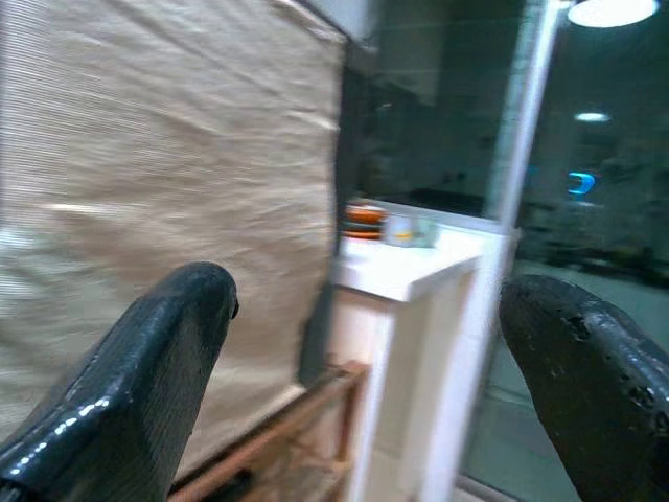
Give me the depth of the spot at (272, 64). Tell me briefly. Along the camera's viewing axis, the spot at (272, 64) is 38.3 cm out.
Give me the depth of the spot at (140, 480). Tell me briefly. Along the camera's viewing axis, the spot at (140, 480) is 6.3 cm out.
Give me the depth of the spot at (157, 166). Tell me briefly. Along the camera's viewing axis, the spot at (157, 166) is 30.7 cm out.
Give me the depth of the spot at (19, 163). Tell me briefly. Along the camera's viewing axis, the spot at (19, 163) is 24.5 cm out.
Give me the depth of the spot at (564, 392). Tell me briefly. Along the camera's viewing axis, the spot at (564, 392) is 7.6 cm out.
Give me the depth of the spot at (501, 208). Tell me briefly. Along the camera's viewing axis, the spot at (501, 208) is 108.1 cm out.
